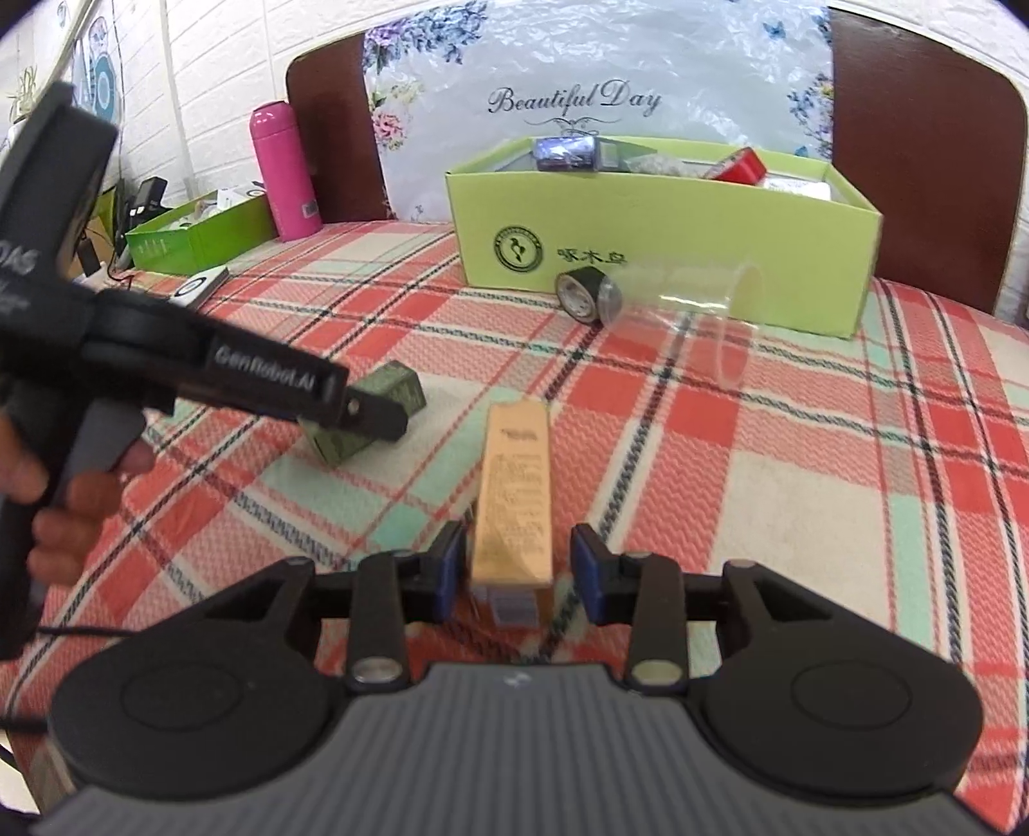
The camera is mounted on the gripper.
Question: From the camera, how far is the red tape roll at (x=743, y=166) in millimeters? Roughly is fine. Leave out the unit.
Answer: 249

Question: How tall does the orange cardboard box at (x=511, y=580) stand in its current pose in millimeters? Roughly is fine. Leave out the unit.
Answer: 46

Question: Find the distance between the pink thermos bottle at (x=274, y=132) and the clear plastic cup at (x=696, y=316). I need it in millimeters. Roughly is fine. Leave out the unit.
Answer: 558

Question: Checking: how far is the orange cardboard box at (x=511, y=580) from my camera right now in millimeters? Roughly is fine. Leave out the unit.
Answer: 112

